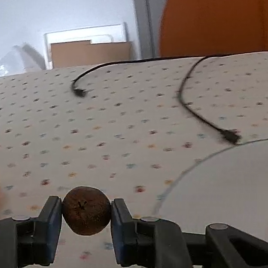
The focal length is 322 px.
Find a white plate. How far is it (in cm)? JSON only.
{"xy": [229, 171], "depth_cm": 21.4}
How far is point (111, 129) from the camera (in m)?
0.346
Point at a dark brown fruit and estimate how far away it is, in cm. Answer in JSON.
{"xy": [86, 210], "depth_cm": 12.5}
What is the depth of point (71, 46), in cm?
167.4
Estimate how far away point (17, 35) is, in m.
1.777
